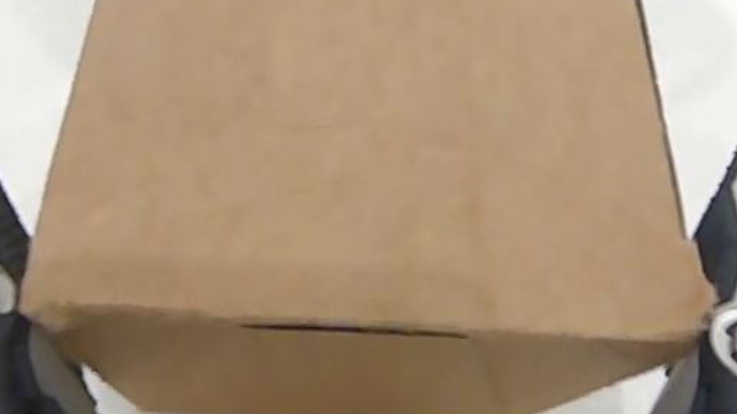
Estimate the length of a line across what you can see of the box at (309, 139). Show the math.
Real span ≈ 8.1 cm
Edges: (69, 104), (676, 193)
Span in pixels = √((676 − 69)² + (193 − 104)²) = 613 px
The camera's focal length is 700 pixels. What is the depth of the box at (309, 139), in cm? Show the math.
Distance = focal length × real span ÷ span in pixels = 700 × 8.1 ÷ 613 = 9.2 cm
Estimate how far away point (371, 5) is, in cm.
10.1
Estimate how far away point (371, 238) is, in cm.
8.5
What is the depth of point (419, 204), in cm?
8.8
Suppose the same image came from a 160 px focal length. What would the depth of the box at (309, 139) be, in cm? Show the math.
Distance = focal length × real span ÷ span in pixels = 160 × 8.1 ÷ 613 = 2.1 cm
